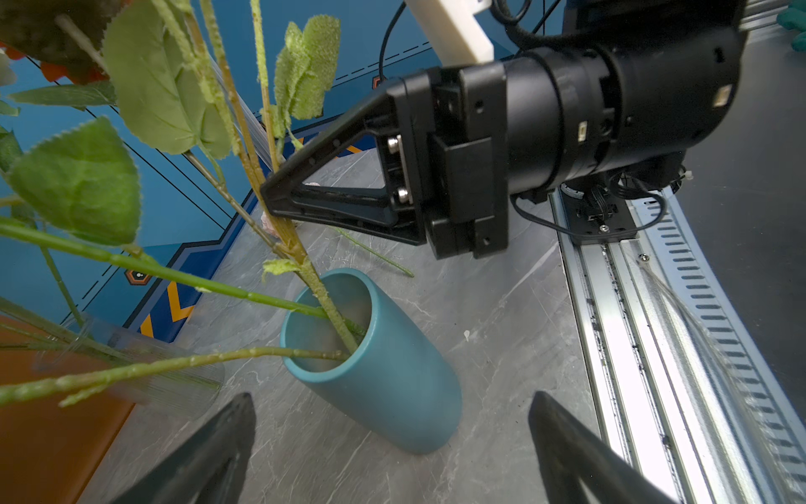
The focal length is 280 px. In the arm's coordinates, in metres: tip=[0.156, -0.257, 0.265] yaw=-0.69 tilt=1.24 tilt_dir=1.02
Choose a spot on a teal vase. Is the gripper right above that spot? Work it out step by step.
Teal vase: pixel (393, 401)
Spot straight below the gripper: (490, 483)
Gap right in the image: about -0.039 m
Gap up in the image: about 0.033 m
Image right, in the arm's axes = (cos(yaw), sin(yaw)) = (cos(-0.69), sin(-0.69)) = (0.771, -0.637)
Image up, in the arm's axes = (-sin(yaw), cos(yaw)) = (0.637, 0.771)
Move = gap right * image right + gap up * image up = -0.039 * (0.771, -0.637) + 0.033 * (0.637, 0.771) = (-0.009, 0.050) m
Goal = tip + move = (0.156, -0.257) + (-0.009, 0.050) = (0.147, -0.207) m
Distance to move = sqrt((-0.009)^2 + 0.050^2) = 0.051 m
Lined up (within 0.02 m)? 0.051 >= 0.02, so no
